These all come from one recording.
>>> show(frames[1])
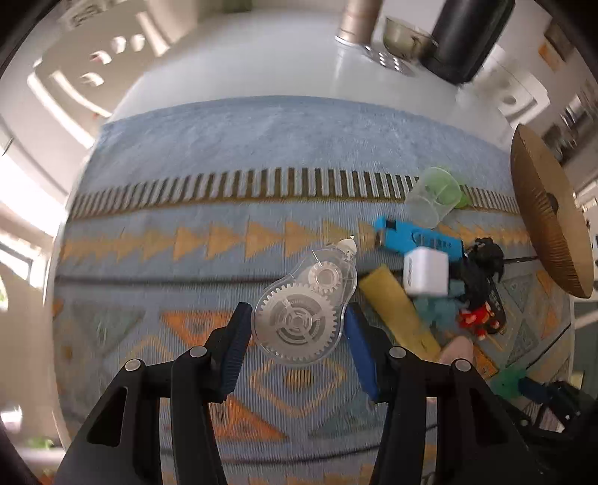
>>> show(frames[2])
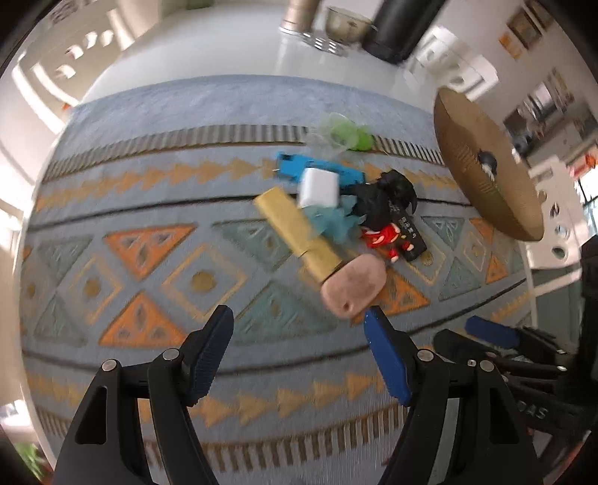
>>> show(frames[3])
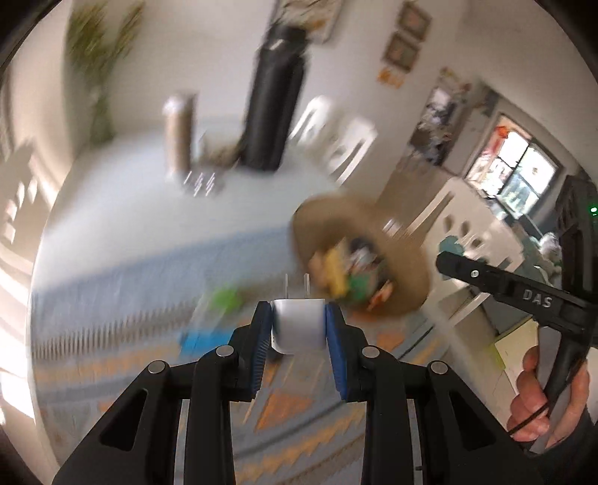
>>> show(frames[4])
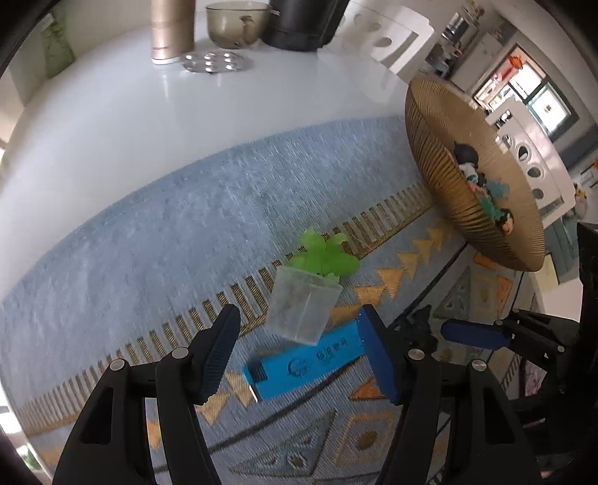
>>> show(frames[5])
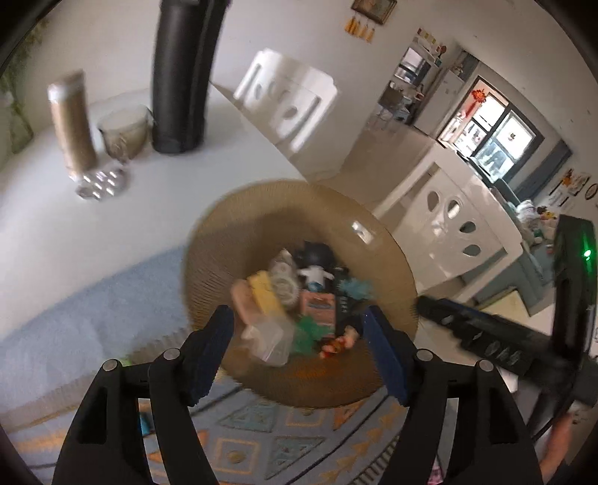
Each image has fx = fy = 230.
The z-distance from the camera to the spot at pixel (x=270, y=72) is 524 millimeters.
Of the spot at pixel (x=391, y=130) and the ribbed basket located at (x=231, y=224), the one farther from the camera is the spot at pixel (x=391, y=130).
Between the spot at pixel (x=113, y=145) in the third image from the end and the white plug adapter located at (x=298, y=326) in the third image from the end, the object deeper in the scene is the spot at pixel (x=113, y=145) in the third image from the end.
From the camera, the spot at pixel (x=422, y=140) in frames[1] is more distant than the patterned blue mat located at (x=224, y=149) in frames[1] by 31 millimeters.
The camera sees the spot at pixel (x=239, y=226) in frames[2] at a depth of 172 millimeters.
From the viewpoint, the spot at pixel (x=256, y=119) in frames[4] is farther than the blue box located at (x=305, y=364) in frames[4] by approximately 71 millimeters.
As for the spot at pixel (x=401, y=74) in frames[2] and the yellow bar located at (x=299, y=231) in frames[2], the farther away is the spot at pixel (x=401, y=74) in frames[2].
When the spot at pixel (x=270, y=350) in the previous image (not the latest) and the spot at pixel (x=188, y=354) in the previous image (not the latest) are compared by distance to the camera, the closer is the spot at pixel (x=188, y=354) in the previous image (not the latest).
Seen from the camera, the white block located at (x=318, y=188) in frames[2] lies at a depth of 167 millimeters.
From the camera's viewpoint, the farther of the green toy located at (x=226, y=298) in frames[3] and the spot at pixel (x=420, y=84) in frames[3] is the spot at pixel (x=420, y=84) in frames[3].
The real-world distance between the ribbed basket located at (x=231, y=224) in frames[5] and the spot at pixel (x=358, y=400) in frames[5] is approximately 224 millimeters.
